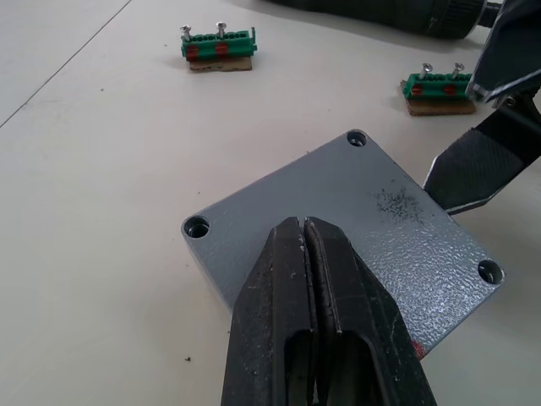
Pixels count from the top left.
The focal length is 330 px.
Tell me how far into the scene the spot at [363, 194] sits, measured from the camera. Answer in cm. Roughly is fine. 12 cm
how far away is the spot at [434, 52] from the spot at [363, 194]
Answer in cm. Roughly is fine. 18 cm
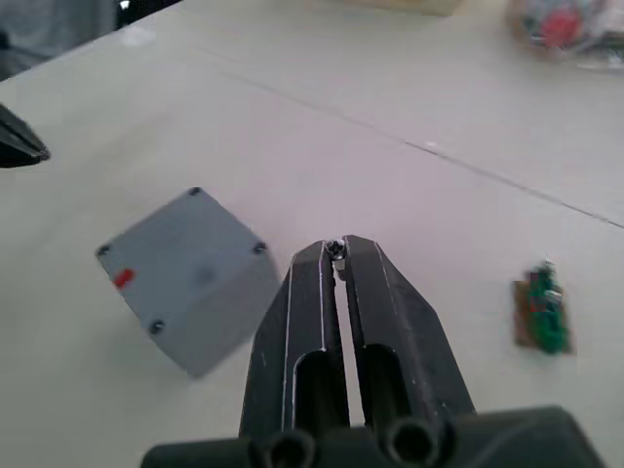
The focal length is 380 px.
Tell me how far into the scene the spot at [570, 400] sits, measured from the camera. Answer in cm. Roughly is fine. 18 cm
how far away is the spot at [175, 348] from the spot at [489, 339]
Answer in cm. Roughly is fine. 16 cm
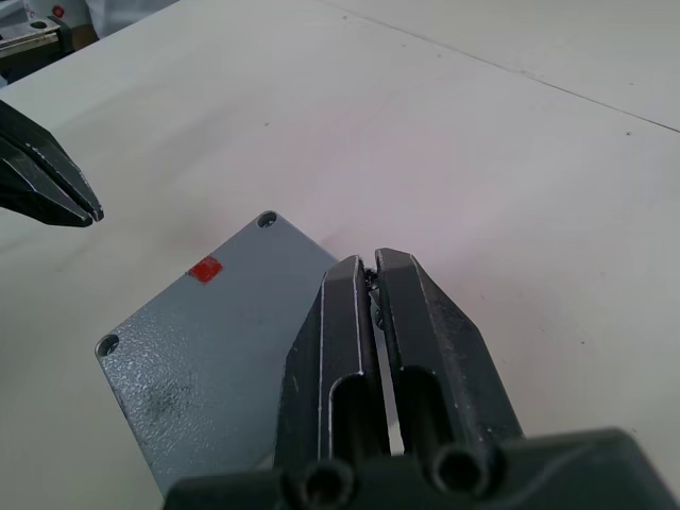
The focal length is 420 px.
Tell me how far into the scene the spot at [272, 269] sits, measured from the camera. Answer in cm. Roughly is fine. 13 cm
how far away is the spot at [393, 291] from the spot at [200, 322]
Answer in cm. Roughly is fine. 7 cm
